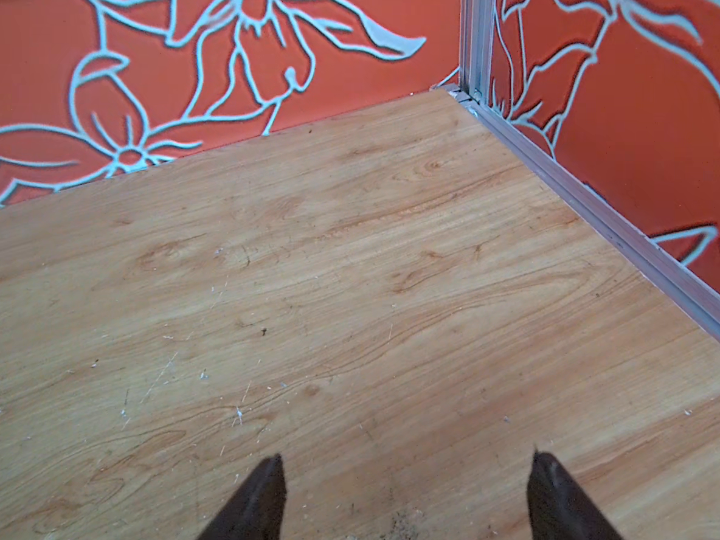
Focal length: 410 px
What distance is the point at (550, 162) from the camera at?
=> About 48 cm from the camera.
What's the distance to the point at (194, 463) from the camera position?
=> Roughly 27 cm.
Guess how far the point at (8, 8) is from the lens.
=> I'd estimate 41 cm.
Distance, the point at (194, 463) to the point at (8, 8)?
=> It's about 43 cm.
The point at (542, 343) is how far from the point at (718, 300)?
=> Looks like 19 cm.
What depth does the camera see the point at (718, 300) at?
=> It's about 32 cm away.
Using depth, how far is the point at (550, 162) from the point at (464, 225)?
=> 20 cm
I want to know how far the point at (542, 343) is from the camera.
=> Approximately 27 cm.
